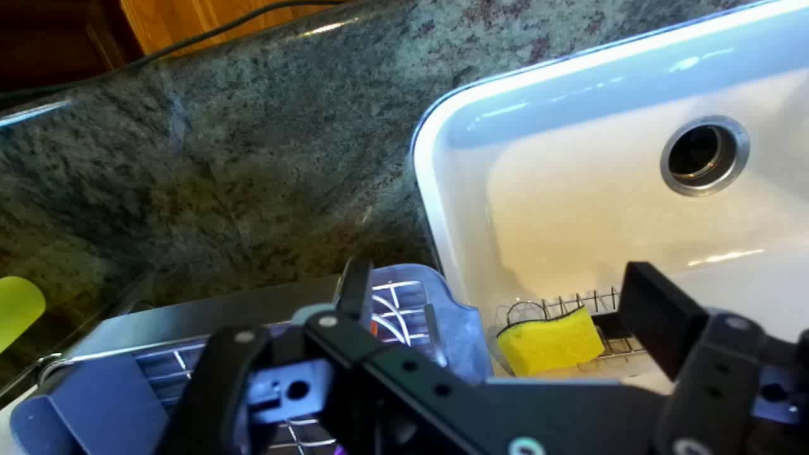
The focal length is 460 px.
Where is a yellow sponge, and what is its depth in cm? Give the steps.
Position in the image: (543, 345)
Edges: (504, 354), (597, 332)
Span in the image = sqrt((597 - 504)**2 + (354 - 332)**2) = 96 px
Physical span ~ 11.6 cm
Distance from the camera = focal length * physical span / span in the image = 460 * 11.6 / 96 = 55.6 cm
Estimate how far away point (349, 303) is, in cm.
12.8
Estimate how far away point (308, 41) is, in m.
0.552
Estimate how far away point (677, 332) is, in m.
0.127
